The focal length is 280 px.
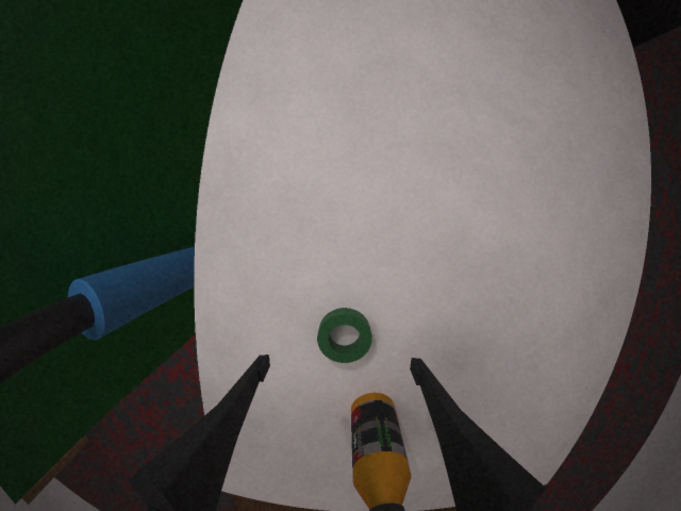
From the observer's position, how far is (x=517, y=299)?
0.28 metres

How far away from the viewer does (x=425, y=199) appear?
26.8 centimetres

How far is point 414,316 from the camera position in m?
0.29

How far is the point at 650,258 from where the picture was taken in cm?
119.9

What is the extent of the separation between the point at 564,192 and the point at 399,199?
21.7 cm

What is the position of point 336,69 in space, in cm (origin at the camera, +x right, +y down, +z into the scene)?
(-0.4, -19.2, 24.9)

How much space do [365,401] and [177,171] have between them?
2.511ft

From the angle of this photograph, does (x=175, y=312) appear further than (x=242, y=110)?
Yes

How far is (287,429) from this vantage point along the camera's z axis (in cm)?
31.2

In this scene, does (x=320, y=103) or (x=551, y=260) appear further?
(x=551, y=260)

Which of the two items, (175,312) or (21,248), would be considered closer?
(21,248)

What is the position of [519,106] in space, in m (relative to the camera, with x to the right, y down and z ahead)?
(0.207, -0.172, 0.249)

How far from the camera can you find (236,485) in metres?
0.34

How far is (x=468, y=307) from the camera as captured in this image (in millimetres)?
284

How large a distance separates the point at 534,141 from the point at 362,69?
0.693 ft

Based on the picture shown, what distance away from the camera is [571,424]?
318 millimetres

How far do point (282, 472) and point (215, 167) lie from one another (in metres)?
0.42
